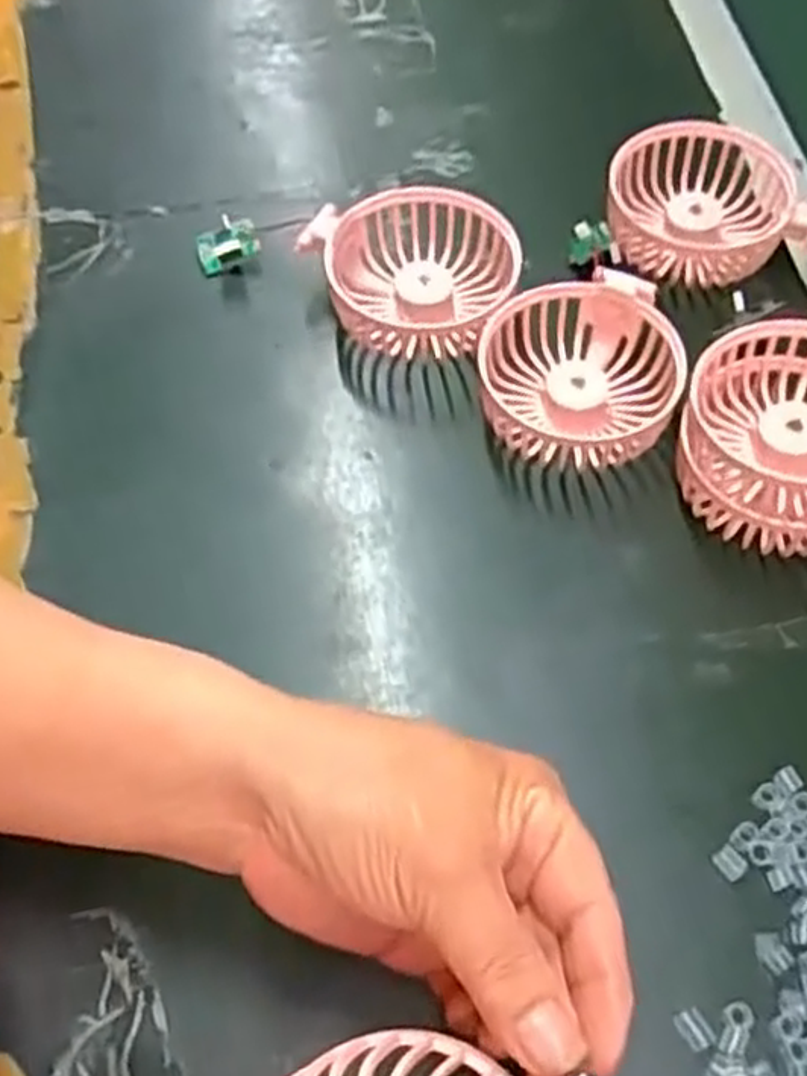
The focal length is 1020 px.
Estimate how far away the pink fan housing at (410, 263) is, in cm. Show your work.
Endpoints: (298, 248), (521, 248)
Actual size ~ 10.8 cm
Apparent size = 521 - 298 = 223 px
Depth = focal length * actual size / apparent size = 1020 * 10.8 / 223 = 49.4 cm
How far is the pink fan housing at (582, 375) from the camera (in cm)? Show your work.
Endpoints: (477, 375), (688, 375)
Actual size ~ 9.6 cm
Apparent size = 688 - 477 = 211 px
Depth = focal length * actual size / apparent size = 1020 * 9.6 / 211 = 46.4 cm
